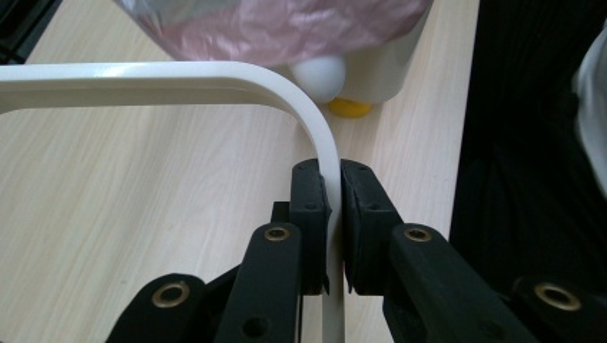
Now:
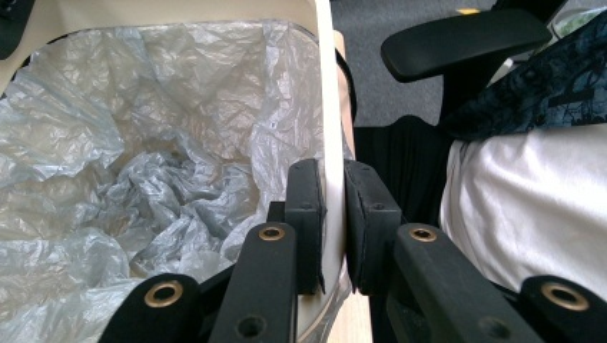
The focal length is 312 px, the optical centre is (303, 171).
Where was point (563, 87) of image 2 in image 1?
out of view
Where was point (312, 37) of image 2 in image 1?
out of view
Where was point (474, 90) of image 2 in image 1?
out of view
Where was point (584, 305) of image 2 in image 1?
on the gripper
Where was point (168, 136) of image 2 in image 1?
out of view
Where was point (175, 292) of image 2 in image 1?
on the gripper
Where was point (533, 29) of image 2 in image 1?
out of view
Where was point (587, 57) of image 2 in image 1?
out of view
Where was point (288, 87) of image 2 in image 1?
out of view
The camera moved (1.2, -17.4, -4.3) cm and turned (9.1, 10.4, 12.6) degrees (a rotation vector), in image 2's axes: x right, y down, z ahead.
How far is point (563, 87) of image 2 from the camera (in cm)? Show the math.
In image 1: out of view, so can't triangulate
Depth ≈ 34.1 cm
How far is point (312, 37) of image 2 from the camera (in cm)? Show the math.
In image 1: out of view, so can't triangulate
Depth ≈ 16.8 cm
